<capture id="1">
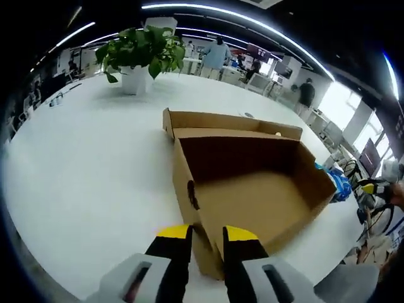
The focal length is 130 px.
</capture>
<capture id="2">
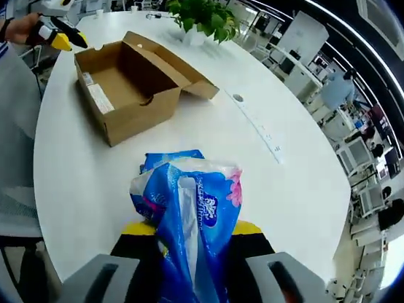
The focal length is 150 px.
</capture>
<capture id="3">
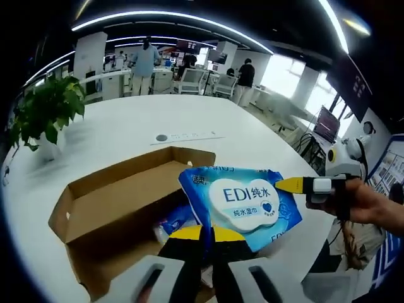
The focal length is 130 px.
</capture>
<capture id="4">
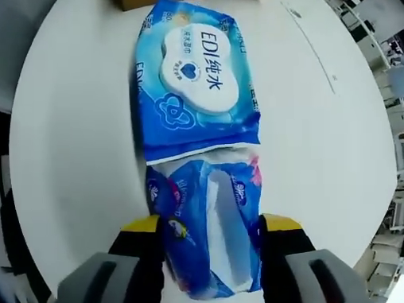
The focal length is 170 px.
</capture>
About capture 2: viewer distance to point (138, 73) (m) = 0.345
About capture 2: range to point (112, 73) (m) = 0.353
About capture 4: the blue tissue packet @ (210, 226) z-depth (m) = 0.100
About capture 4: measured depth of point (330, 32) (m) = 0.322
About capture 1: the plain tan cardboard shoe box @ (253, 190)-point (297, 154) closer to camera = plain tan cardboard shoe box @ (253, 190)
